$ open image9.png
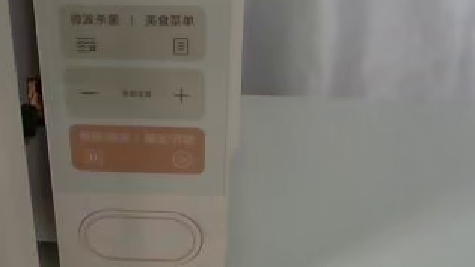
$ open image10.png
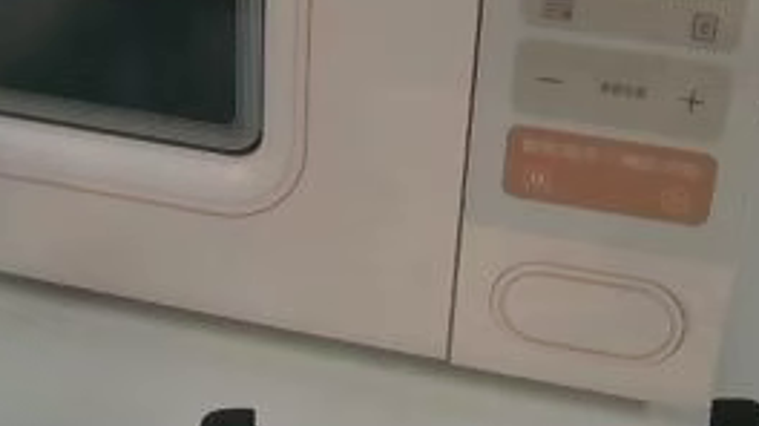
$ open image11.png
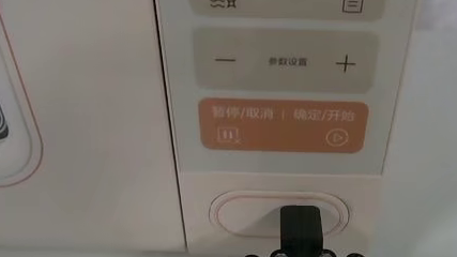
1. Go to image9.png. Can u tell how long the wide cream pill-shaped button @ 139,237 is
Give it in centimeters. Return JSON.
{"value_cm": 5.7}
